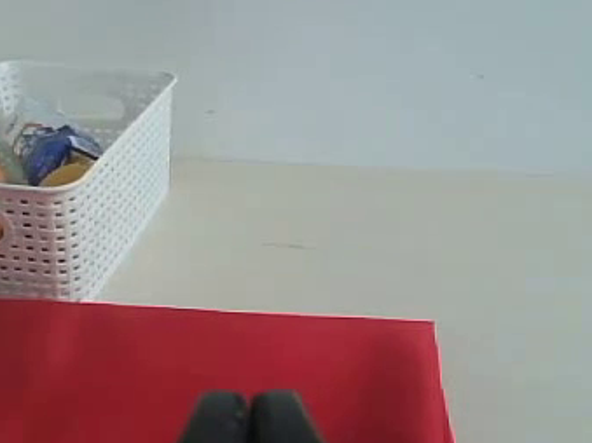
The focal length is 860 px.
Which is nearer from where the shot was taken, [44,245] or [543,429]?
[543,429]

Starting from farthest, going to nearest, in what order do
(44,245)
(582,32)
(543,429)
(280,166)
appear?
(280,166)
(582,32)
(44,245)
(543,429)

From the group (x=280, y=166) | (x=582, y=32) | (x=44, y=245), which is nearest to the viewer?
(x=44, y=245)

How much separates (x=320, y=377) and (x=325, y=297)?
9.6 centimetres

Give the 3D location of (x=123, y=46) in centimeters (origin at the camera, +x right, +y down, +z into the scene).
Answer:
(-13.7, -13.9, 67.5)

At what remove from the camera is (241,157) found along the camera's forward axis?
71.5cm

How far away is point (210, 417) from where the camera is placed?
10.5cm

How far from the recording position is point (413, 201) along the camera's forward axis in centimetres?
65.3

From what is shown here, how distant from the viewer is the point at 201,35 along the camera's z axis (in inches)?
26.19

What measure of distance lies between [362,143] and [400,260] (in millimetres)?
155

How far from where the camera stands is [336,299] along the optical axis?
0.531 meters

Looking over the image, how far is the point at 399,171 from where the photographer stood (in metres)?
0.700

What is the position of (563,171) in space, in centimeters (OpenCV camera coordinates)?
(21.0, -3.9, 69.8)

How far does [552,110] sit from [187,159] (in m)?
0.290

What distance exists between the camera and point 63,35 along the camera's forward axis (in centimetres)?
67.6

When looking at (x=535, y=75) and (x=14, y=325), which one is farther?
(x=535, y=75)

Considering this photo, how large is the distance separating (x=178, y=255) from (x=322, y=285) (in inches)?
3.93

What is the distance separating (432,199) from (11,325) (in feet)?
1.081

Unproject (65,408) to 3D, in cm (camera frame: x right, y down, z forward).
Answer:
(-11.2, 9.1, 41.4)

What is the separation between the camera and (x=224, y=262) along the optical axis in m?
0.566

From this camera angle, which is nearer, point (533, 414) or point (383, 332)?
point (533, 414)

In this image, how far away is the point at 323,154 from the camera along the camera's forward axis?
0.708m

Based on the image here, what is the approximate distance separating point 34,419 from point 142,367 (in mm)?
61
